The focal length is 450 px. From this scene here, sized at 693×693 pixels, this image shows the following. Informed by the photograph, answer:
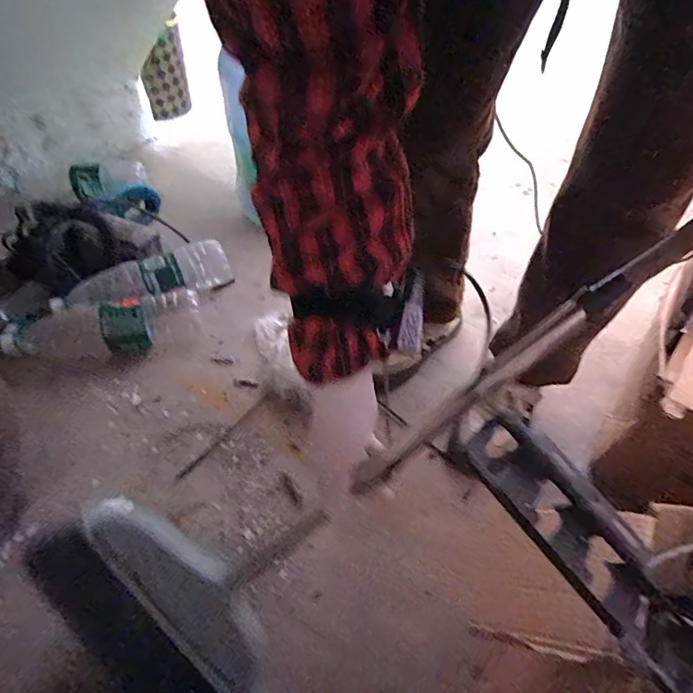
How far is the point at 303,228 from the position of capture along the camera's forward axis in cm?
33.5

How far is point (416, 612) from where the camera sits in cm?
54.6

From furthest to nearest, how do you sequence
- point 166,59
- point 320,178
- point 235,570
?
point 166,59 > point 235,570 > point 320,178

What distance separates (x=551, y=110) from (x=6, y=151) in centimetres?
140.0

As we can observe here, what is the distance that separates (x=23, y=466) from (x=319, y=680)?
1.642 ft

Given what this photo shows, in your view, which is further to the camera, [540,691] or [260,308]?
[260,308]

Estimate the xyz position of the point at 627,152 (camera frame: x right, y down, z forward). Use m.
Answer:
(0.286, -0.198, 0.461)

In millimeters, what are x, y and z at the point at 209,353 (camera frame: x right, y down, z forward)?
(-248, 13, 811)

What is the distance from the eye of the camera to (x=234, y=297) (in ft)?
3.015

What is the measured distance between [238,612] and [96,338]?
0.502 metres

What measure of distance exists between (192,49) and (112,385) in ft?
3.756

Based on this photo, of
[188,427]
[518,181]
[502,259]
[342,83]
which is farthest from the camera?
[518,181]

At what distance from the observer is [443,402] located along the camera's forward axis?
76.2 cm

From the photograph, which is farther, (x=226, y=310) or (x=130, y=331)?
(x=226, y=310)

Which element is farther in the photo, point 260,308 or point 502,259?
point 502,259

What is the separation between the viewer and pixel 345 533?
61.6cm

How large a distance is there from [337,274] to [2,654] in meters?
0.582

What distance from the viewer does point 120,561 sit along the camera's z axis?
575 millimetres

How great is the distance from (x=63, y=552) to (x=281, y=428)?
1.056ft

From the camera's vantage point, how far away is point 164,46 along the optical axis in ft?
4.135

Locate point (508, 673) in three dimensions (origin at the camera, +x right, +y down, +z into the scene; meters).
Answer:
(0.168, 0.341, 0.470)

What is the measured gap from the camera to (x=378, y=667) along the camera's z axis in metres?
0.510

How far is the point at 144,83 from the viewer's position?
127.1cm
